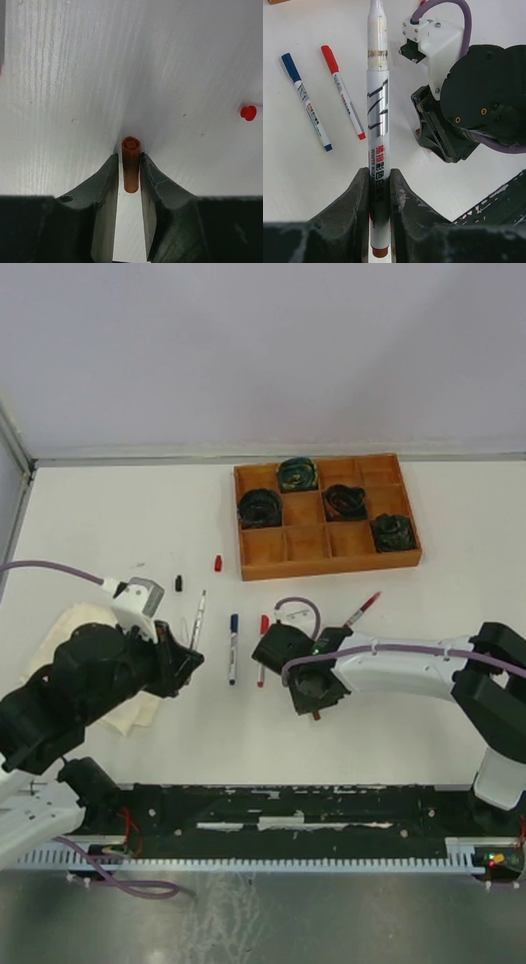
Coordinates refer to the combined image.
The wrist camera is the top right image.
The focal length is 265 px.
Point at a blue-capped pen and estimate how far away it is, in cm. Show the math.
Location: (307, 103)
Opposite edges: (284, 55), (328, 150)
Size in the image = sqrt((328 - 284)^2 + (150 - 55)^2) = 105 px
True size ≈ 13.7 cm
Distance from the camera = focal length * true size / size in the image = 265 * 13.7 / 105 = 34.6 cm
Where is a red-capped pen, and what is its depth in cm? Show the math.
Location: (343, 92)
Opposite edges: (324, 45), (363, 139)
Size in the image = sqrt((363 - 324)^2 + (139 - 45)^2) = 102 px
True size ≈ 14.1 cm
Distance from the camera = focal length * true size / size in the image = 265 * 14.1 / 102 = 36.6 cm
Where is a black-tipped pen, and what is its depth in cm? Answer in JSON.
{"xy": [377, 79], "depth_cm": 10.8}
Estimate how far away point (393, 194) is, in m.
0.103
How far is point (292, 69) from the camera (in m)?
0.341
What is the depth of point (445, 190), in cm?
40.1
